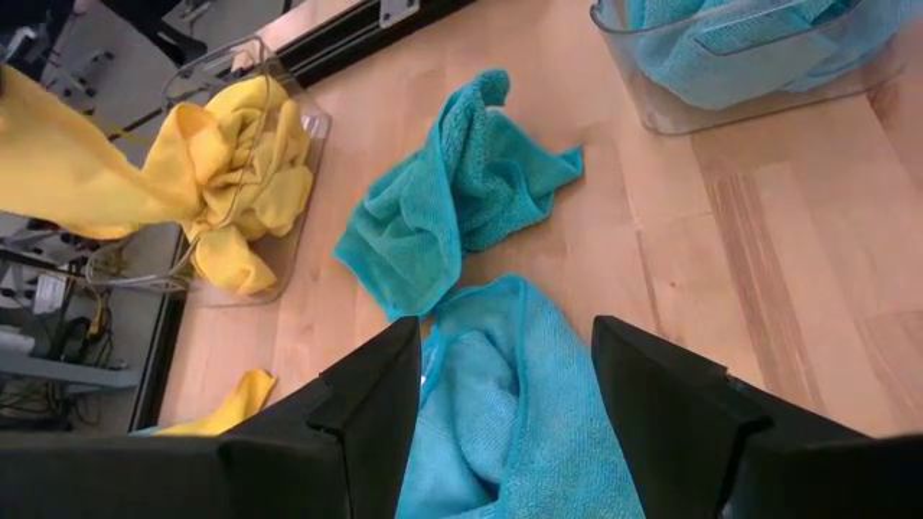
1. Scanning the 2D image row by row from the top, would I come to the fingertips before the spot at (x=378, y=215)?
No.
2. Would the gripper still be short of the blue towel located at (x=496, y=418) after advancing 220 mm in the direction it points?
no
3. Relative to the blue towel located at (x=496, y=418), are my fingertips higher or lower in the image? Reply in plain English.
The fingertips are higher in the image.
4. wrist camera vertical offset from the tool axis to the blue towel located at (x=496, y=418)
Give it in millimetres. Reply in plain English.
The gripper's vertical error to the blue towel located at (x=496, y=418), expressed in its own frame, is 114 mm down.
